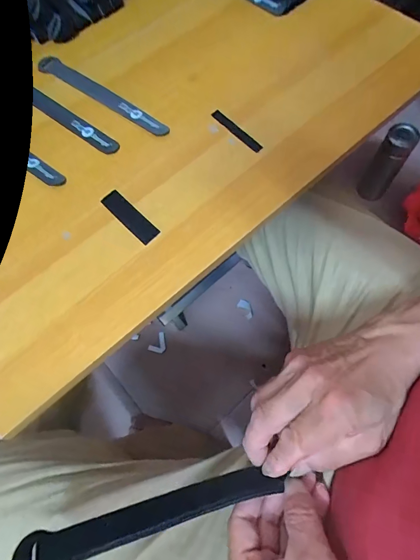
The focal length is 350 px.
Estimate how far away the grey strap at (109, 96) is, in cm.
38.6
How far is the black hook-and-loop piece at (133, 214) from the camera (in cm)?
33.0
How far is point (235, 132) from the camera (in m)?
0.358
